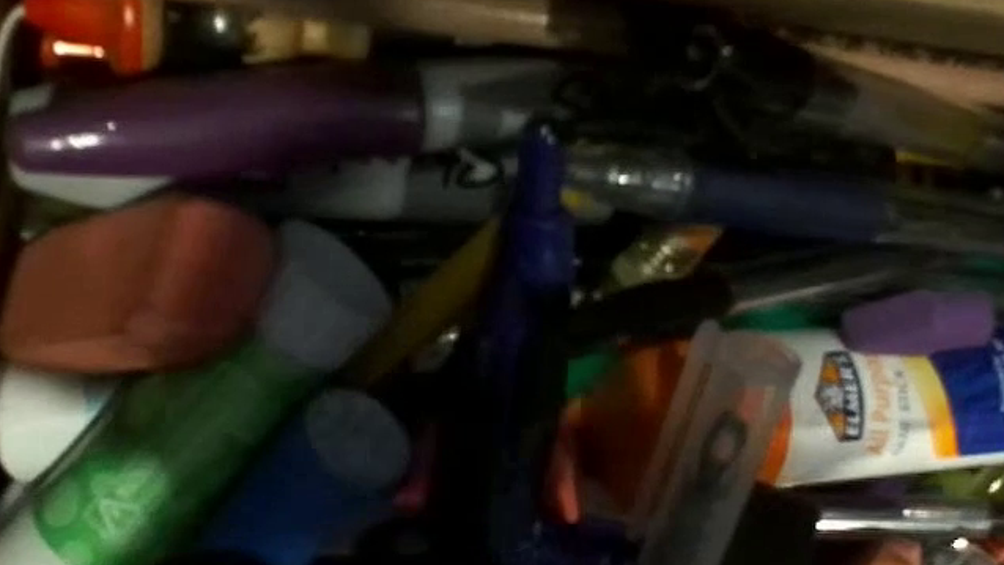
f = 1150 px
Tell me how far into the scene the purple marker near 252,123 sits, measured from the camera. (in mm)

About 145mm

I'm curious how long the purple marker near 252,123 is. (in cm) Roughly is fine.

About 7cm

